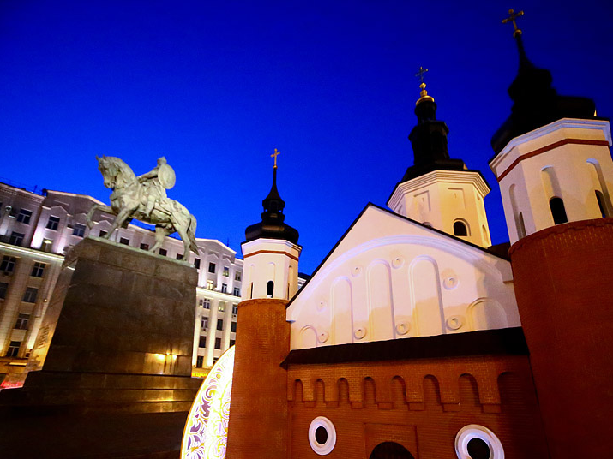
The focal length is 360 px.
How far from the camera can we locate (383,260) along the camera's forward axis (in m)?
10.2

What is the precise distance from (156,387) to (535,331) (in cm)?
1470

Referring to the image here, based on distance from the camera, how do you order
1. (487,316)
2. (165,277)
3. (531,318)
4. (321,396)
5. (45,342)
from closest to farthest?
(531,318) < (487,316) < (321,396) < (45,342) < (165,277)

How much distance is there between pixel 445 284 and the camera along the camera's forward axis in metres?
8.69

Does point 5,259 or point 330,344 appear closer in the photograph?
point 330,344

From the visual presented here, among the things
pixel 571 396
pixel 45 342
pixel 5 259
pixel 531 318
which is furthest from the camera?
pixel 5 259

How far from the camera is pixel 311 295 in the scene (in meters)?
11.5

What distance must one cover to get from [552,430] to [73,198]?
56593mm

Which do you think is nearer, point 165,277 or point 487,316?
point 487,316

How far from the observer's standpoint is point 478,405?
7072 mm

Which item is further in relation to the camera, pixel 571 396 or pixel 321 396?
pixel 321 396

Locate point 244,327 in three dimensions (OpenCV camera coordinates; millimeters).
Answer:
(-2044, 3284, 11976)

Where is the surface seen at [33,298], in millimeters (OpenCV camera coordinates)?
(-31945, 8123, 43129)

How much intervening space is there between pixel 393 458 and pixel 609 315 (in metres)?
6.35

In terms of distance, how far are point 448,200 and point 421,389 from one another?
367 inches

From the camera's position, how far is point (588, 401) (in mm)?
5366

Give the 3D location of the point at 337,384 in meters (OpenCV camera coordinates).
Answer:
(0.83, 4.15, 9.44)

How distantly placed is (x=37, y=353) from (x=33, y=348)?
89 centimetres

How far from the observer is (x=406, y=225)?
9.94 m

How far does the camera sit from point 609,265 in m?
5.84

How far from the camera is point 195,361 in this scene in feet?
169

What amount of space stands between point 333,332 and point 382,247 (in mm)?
2926

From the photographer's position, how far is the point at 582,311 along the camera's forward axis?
577cm
